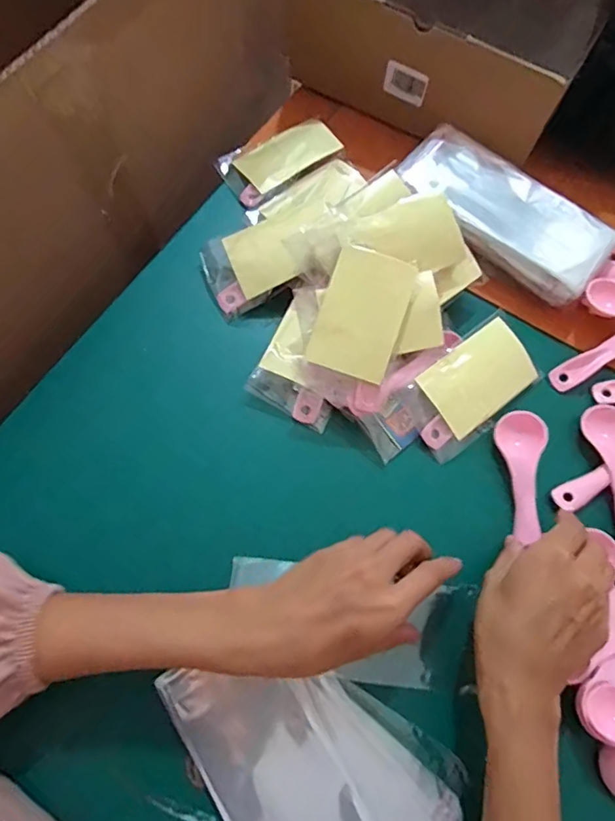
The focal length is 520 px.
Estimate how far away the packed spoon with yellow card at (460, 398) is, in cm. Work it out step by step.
Endpoints: (418, 430), (524, 347)
True size ≈ 10.9 cm
Size in the image = √((524 − 418)² + (430 − 347)²) = 135 px
Depth = focal length × true size ÷ size in the image = 520 × 10.9 ÷ 135 = 42.0 cm
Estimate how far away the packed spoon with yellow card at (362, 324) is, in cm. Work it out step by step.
Endpoints: (382, 254), (341, 375)
True size ≈ 9.6 cm
Size in the image = √((382 − 341)² + (375 − 254)²) = 128 px
Depth = focal length × true size ÷ size in the image = 520 × 9.6 ÷ 128 = 39.0 cm
